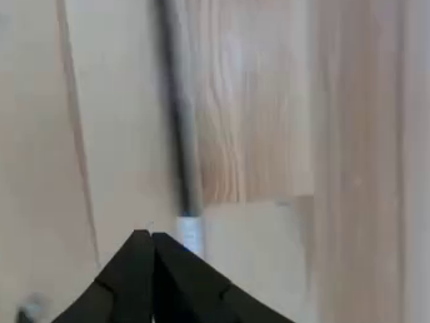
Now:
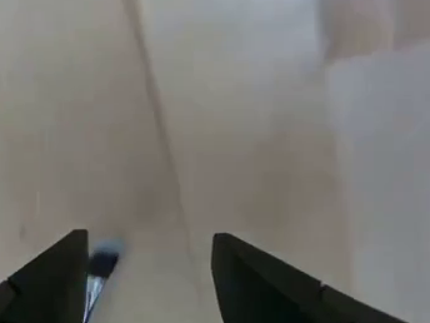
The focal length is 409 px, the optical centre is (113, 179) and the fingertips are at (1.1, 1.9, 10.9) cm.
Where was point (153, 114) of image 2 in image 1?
[86, 221]
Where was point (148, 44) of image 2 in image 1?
[88, 169]
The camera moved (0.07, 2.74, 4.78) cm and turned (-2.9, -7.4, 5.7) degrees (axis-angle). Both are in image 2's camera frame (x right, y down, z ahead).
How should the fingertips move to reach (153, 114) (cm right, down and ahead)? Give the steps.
Same point in image 1: (86, 221)
Lens distortion: small
Corrected for the turn = (86, 221) rotated by (2.9, 7.4, -5.7) degrees = (142, 200)
Parallax in y = 200 - 114 = 86 px
Pixels from centre = 200 - 179 = 21 px
Depth = (focal length * move down - pixels from centre * move ahead) / parallax = (409 * 2.74 - 21 * 4.78) / 86 = (1120.66 - 100.38) / 86 = 1020.28 / 86 = 11.9 cm
Right of the camera = (x - centre x) * depth / focal length = (153 - 113) * 11.9 / 409 = 1.2 cm
Down from the camera = (y - centre y) * depth / focal length = (114 - 179) * 11.9 / 409 = -1.9 cm
Offset = (right, down, depth) - fingertips = (1.2, -1.9, 11.9) - (1.1, 1.9, 10.9) = (0.1, -3.8, 1.0) cm
Between the fingers? no
